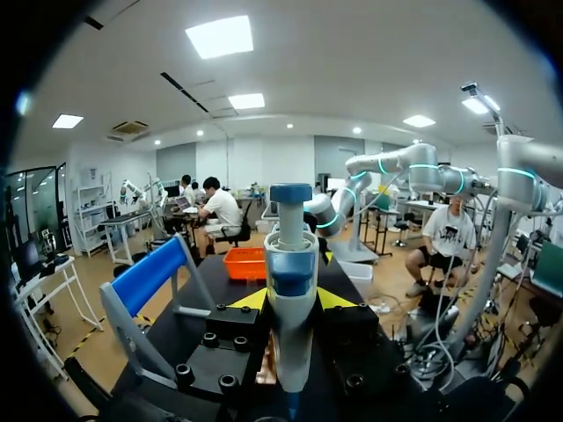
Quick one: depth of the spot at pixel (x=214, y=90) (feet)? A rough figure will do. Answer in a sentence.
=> In this image, the depth of the spot at pixel (x=214, y=90) is roughly 7 feet.
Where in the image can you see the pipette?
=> (x=290, y=290)
